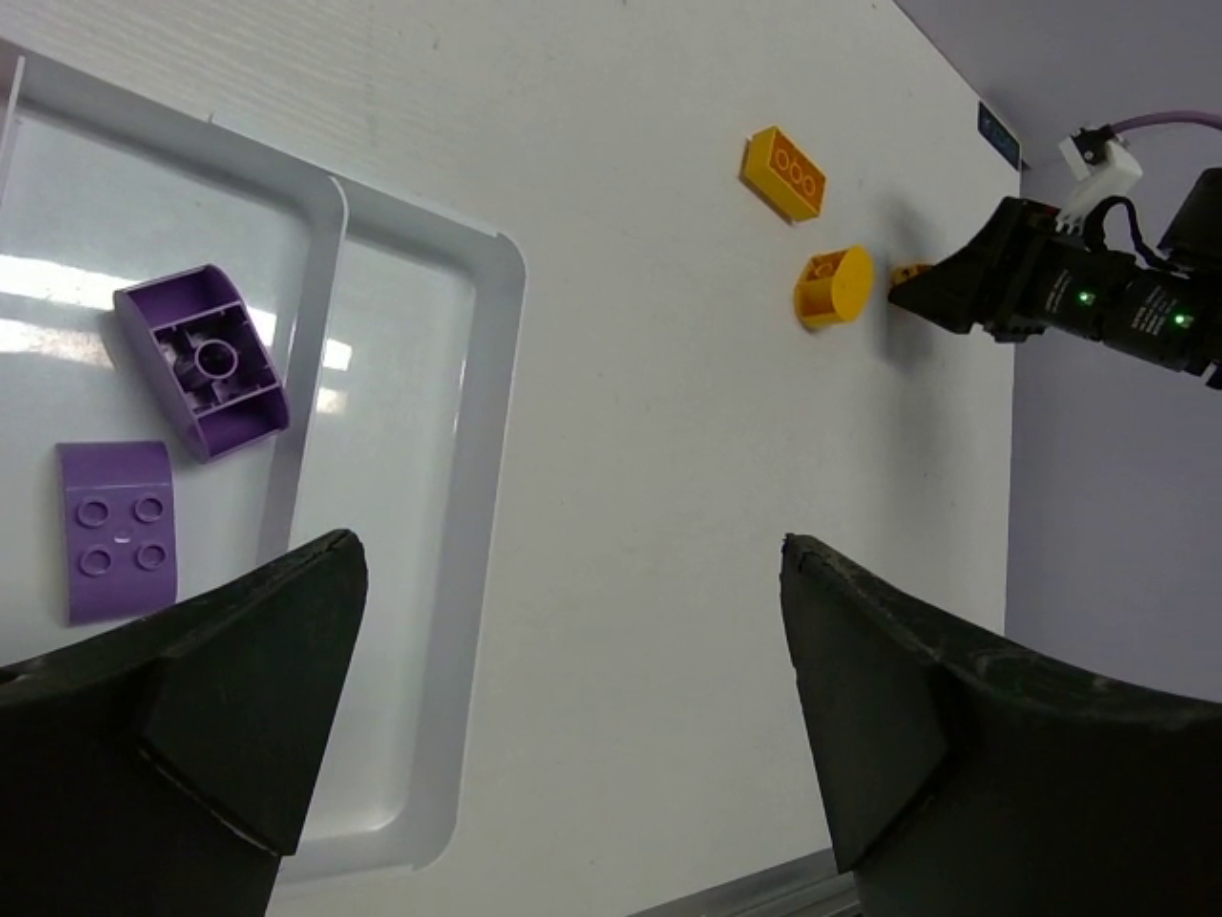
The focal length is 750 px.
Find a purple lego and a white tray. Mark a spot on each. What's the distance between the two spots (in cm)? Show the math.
Purple lego: at (205, 363), depth ≈ 25.1 cm
White tray: at (384, 300), depth ≈ 33.4 cm
Offset across the image ≈ 5.4 cm
Depth offset = 33.4 - 25.1 = 8.3 cm
Total distance = √(offset across the image² + depth offset²) = √(5.4² + 8.3²) = 9.9 cm
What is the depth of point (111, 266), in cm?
26.6
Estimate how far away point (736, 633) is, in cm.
49.2
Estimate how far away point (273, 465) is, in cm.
29.8
